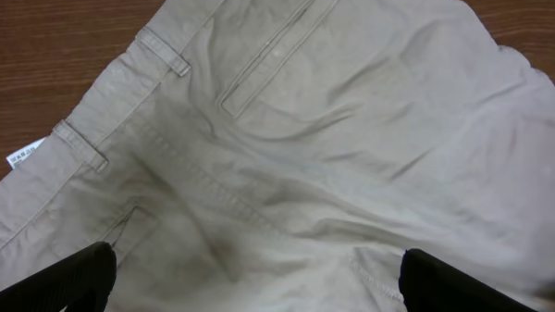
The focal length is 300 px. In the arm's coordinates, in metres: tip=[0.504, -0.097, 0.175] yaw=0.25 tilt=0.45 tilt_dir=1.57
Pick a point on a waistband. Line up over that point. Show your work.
Waistband: at (102, 106)
Going straight down, the gripper lands at: (234, 185)
Error right in the image ≈ -0.118 m
Error up in the image ≈ 0.071 m
Image right, in the arm's axes = (cos(yaw), sin(yaw)) = (cos(0.25), sin(0.25)) = (0.969, 0.247)
Image up, in the arm's axes = (-sin(yaw), cos(yaw)) = (-0.247, 0.969)
Move = error right × image right + error up × image up = -0.118 × (0.969, 0.247) + 0.071 × (-0.247, 0.969) = (-0.132, 0.040) m
Goal = tip + move = (0.504, -0.097) + (-0.132, 0.040) = (0.372, -0.057) m
Distance to move = √((-0.132)² + 0.040²) = 0.138 m
Lined up to begin with (within 0.02 m)? 0.138 ≥ 0.02, so no
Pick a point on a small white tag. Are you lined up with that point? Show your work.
Small white tag: at (25, 156)
Going straight down, the gripper lands at: (234, 185)
Error right in the image ≈ -0.182 m
Error up in the image ≈ 0.028 m
Image right, in the arm's axes = (cos(yaw), sin(yaw)) = (cos(0.25), sin(0.25)) = (0.969, 0.247)
Image up, in the arm's axes = (-sin(yaw), cos(yaw)) = (-0.247, 0.969)
Move = error right × image right + error up × image up = -0.182 × (0.969, 0.247) + 0.028 × (-0.247, 0.969) = (-0.183, -0.018) m
Goal = tip + move = (0.504, -0.097) + (-0.183, -0.018) = (0.321, -0.115) m
Distance to move = √((-0.183)² + (-0.018)²) = 0.184 m
Lined up (within 0.02 m)? 0.184 ≥ 0.02, so no
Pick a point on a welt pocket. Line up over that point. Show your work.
Welt pocket: at (277, 51)
Going straight down, the gripper lands at: (234, 185)
Error right in the image ≈ 0.041 m
Error up in the image ≈ 0.128 m
Image right, in the arm's axes = (cos(yaw), sin(yaw)) = (cos(0.25), sin(0.25)) = (0.969, 0.247)
Image up, in the arm's axes = (-sin(yaw), cos(yaw)) = (-0.247, 0.969)
Move = error right × image right + error up × image up = 0.041 × (0.969, 0.247) + 0.128 × (-0.247, 0.969) = (0.008, 0.134) m
Goal = tip + move = (0.504, -0.097) + (0.008, 0.134) = (0.512, 0.037) m
Distance to move = √(0.008² + 0.134²) = 0.134 m
Lined up to begin with (within 0.02 m)? 0.134 ≥ 0.02, so no
